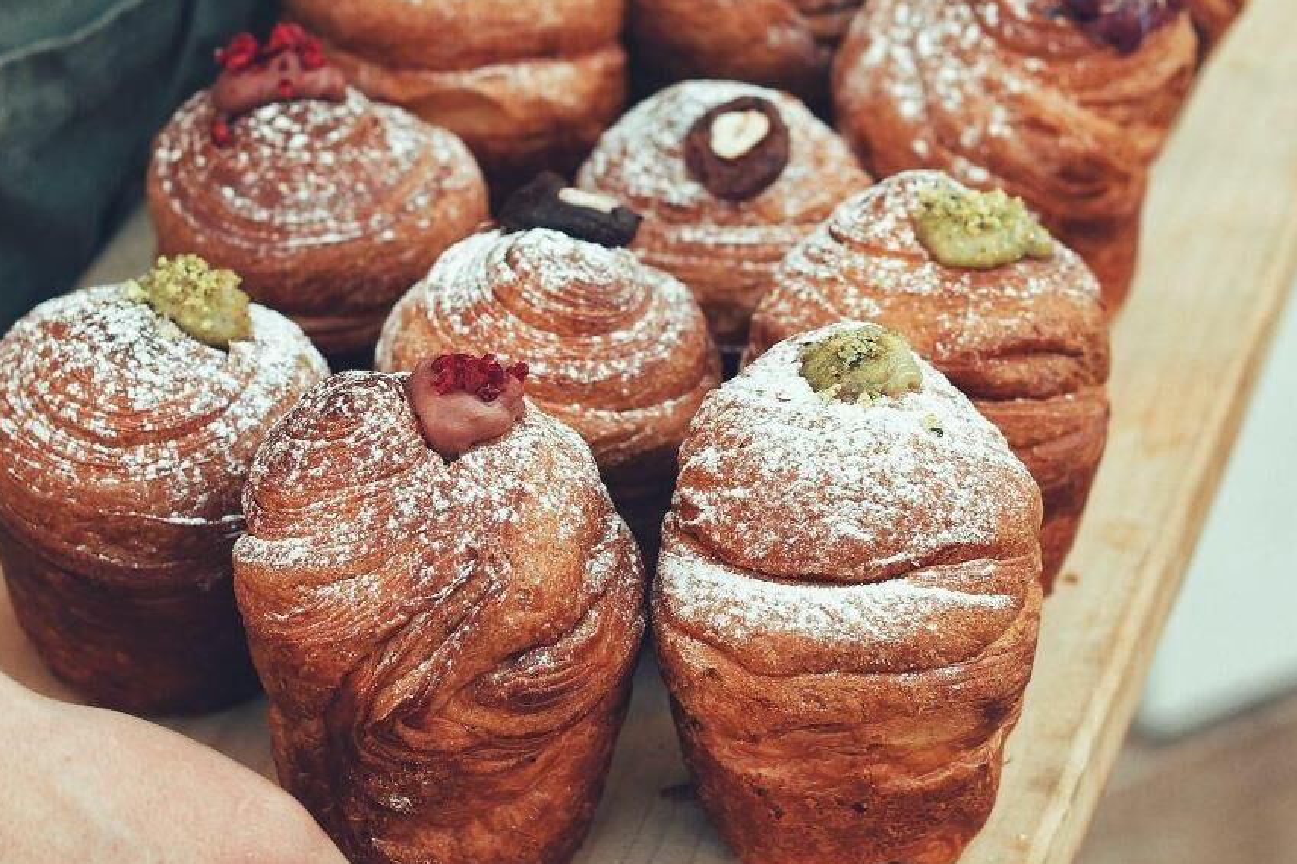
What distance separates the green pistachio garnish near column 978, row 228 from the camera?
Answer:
About 70.7 centimeters.
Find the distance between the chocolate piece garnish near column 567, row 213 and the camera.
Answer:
About 72.6 centimeters.
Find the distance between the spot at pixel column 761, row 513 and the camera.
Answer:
About 64.5 centimeters.
